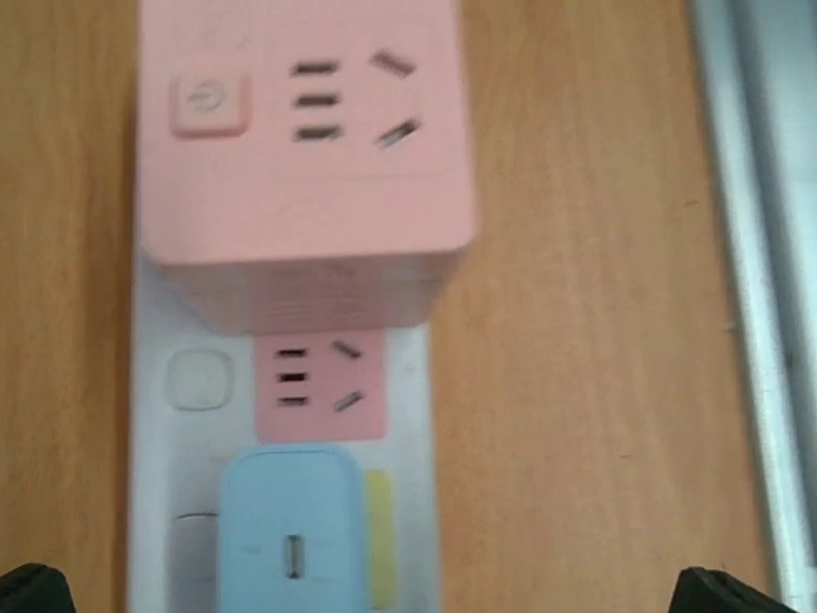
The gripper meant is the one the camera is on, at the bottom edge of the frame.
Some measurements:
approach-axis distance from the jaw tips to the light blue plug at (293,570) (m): 0.021
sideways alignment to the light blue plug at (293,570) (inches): 0.6 to the left
